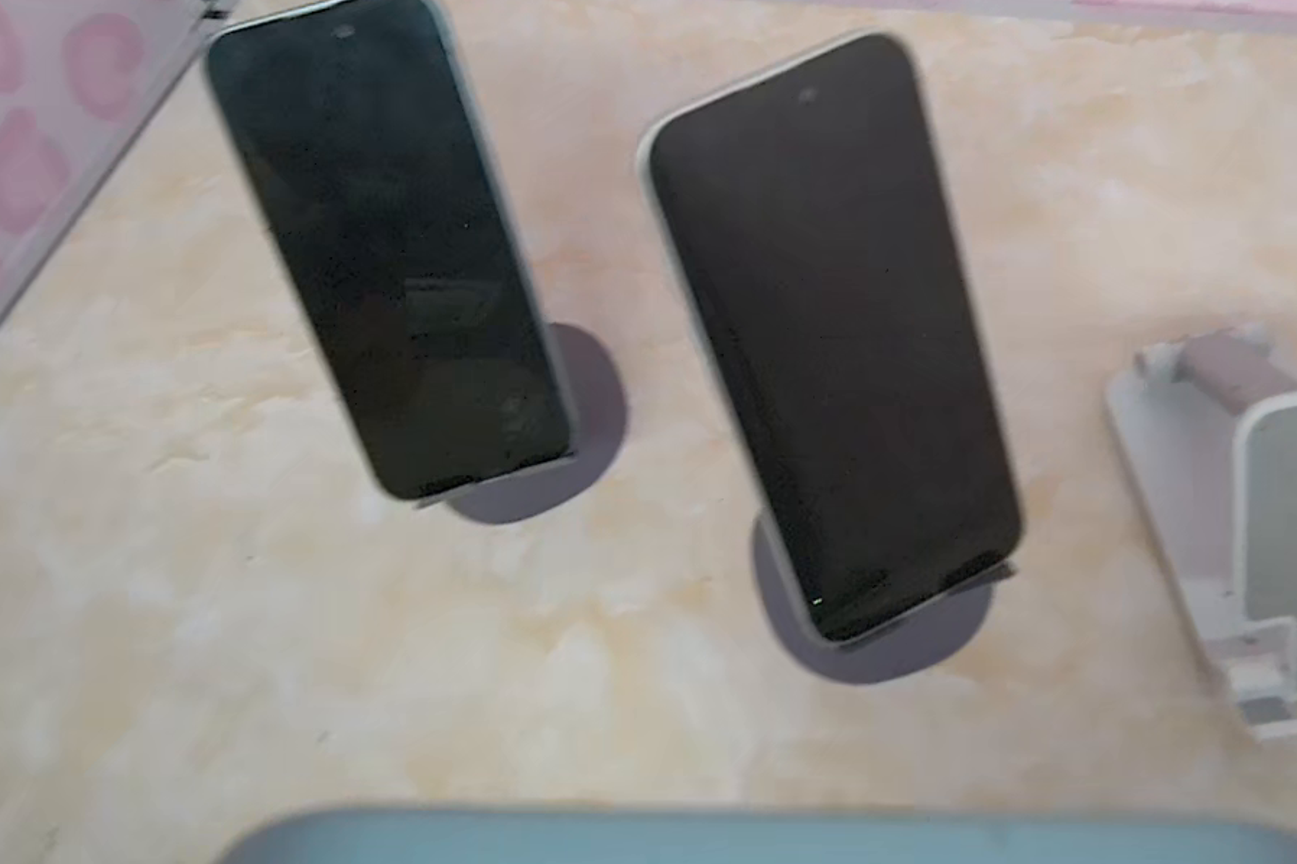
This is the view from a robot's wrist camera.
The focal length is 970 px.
**Question:** Starting from the centre of the picture, which direction leads toward the phone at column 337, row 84, left or right?
Options: left | right
**Answer:** left

**Question:** Suppose the arm on whichever side of the frame is closer handles the phone. Is that the left-side arm?
Options: no | yes
**Answer:** yes

